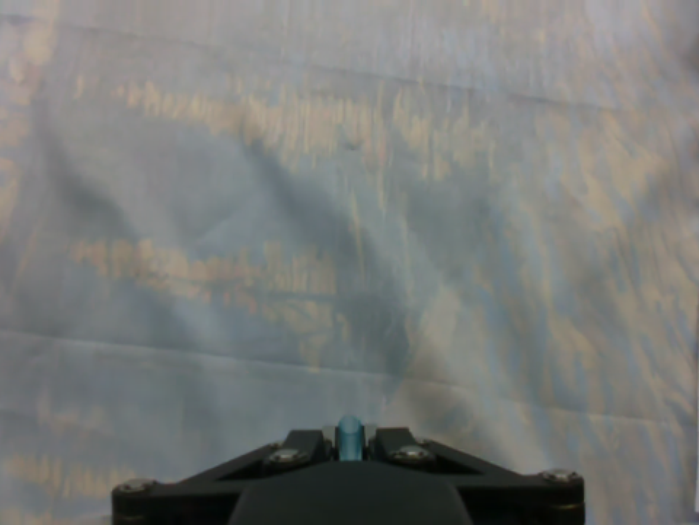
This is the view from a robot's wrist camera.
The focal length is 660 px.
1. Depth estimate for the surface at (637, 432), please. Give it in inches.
15.9
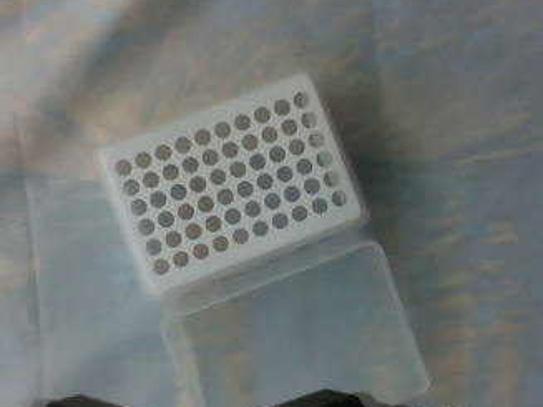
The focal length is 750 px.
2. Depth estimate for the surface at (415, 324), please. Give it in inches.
17.1
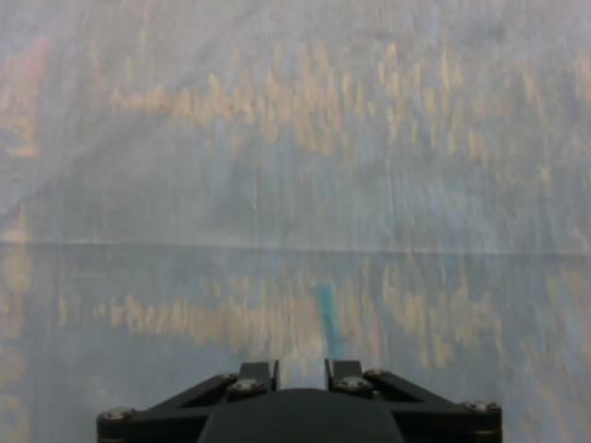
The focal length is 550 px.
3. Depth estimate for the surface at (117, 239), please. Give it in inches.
14.4
